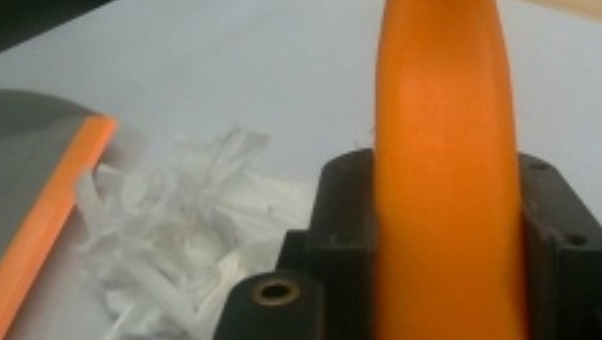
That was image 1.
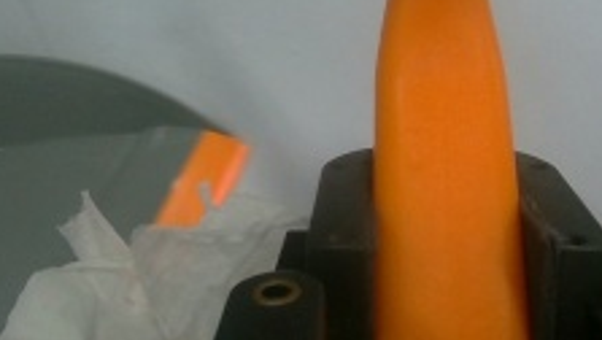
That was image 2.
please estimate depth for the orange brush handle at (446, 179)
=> About 3.4 inches.
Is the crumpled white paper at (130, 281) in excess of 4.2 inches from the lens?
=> Yes.
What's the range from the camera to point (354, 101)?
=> The camera is 8.7 inches from point (354, 101).
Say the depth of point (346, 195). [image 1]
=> It's about 3.6 inches away.
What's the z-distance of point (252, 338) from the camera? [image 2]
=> Estimated at 2.5 inches.
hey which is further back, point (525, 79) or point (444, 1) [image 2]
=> Probably point (525, 79).
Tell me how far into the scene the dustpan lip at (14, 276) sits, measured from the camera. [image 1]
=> Maybe 11.6 inches.
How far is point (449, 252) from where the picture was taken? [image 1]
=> It's about 3.2 inches away.
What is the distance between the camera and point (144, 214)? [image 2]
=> I'd say 8.0 inches.
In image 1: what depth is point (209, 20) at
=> Point (209, 20) sits about 18.6 inches away.
